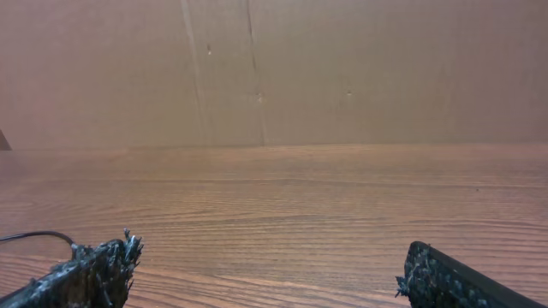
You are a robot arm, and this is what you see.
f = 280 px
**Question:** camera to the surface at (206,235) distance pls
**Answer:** The distance between the lens and the surface at (206,235) is 393 mm.

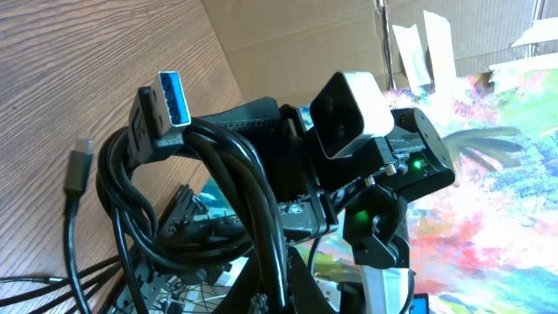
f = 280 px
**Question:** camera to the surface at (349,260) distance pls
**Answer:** The distance between the lens and the surface at (349,260) is 1426 mm.

